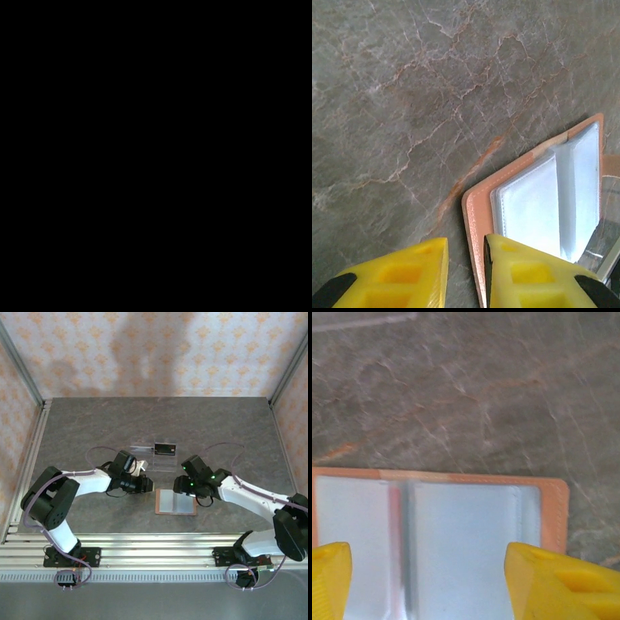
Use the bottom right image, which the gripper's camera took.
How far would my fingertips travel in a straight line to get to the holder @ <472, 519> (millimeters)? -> 57
